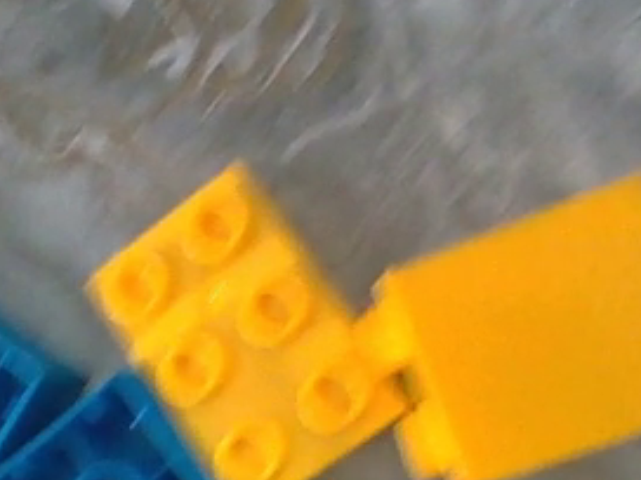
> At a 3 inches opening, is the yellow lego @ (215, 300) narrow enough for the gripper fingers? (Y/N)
Y.
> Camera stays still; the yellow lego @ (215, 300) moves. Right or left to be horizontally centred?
Right.
